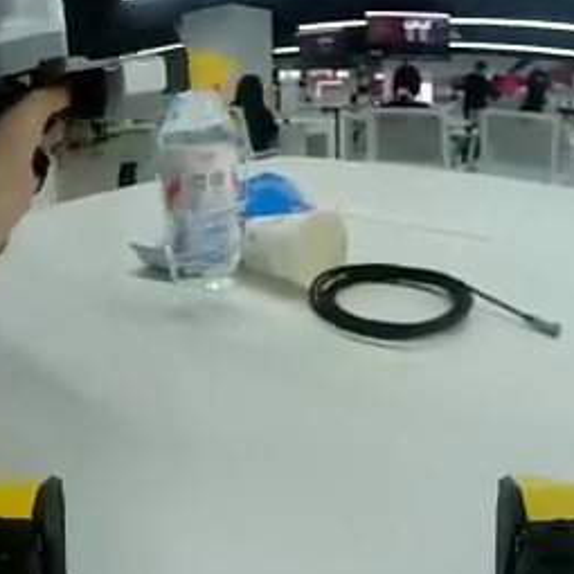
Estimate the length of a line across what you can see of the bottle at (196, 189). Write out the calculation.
True size ≈ 5.5 cm
Edges: (163, 191), (238, 188)
Size in pixels = √((238 - 163)² + (191 - 188)²) = 75 px
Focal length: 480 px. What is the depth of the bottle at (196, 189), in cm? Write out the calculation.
Distance from the camera = focal length × true size / size in pixels = 480 × 5.5 / 75 = 35.2 cm
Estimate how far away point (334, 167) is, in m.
1.189
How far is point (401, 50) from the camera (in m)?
3.198
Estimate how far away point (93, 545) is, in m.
0.168
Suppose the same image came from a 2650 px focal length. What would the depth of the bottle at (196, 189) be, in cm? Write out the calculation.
Distance from the camera = focal length × true size / size in pixels = 2650 × 5.5 / 75 = 194.3 cm
